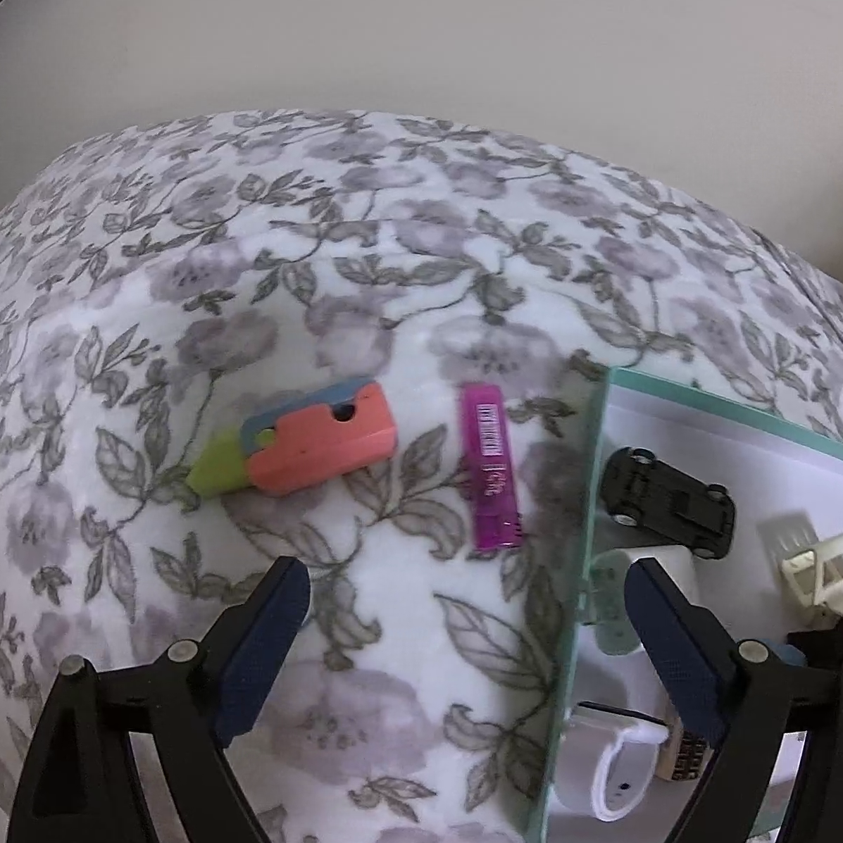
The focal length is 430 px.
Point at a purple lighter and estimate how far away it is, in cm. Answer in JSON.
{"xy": [491, 485], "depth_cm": 19.2}
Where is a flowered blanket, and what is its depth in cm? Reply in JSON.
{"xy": [339, 294], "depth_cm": 24.0}
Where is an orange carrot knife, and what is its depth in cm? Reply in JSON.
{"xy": [312, 447], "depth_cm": 17.8}
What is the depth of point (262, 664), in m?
0.081
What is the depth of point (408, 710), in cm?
15.6
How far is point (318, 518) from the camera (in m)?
0.186
